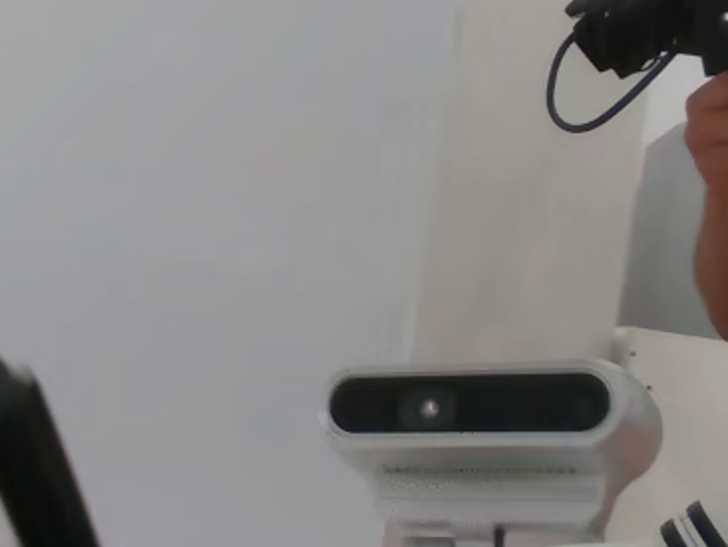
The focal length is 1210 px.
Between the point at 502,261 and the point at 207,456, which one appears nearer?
the point at 207,456

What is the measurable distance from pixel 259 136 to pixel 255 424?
16.4 centimetres

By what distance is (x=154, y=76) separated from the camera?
2.301 feet

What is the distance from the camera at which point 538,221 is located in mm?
1535

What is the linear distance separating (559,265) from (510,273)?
0.067m

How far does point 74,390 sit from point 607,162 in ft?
3.492

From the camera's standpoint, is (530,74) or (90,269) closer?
(90,269)

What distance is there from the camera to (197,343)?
683 mm

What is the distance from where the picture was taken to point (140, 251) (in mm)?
690

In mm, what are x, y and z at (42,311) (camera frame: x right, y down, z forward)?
(-182, 21, 690)

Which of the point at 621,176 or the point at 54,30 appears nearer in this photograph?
the point at 54,30

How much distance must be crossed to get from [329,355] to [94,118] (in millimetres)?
193

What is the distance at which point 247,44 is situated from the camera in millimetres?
701

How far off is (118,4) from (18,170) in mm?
112

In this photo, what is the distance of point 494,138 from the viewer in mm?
1537

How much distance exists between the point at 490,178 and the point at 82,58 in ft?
2.916

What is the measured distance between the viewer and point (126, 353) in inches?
26.97

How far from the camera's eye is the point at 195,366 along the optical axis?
26.86 inches

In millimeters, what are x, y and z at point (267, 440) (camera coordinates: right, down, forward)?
(-54, 93, 676)

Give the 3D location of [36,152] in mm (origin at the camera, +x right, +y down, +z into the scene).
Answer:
(-188, -70, 700)

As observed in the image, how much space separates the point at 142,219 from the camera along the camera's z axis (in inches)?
27.26
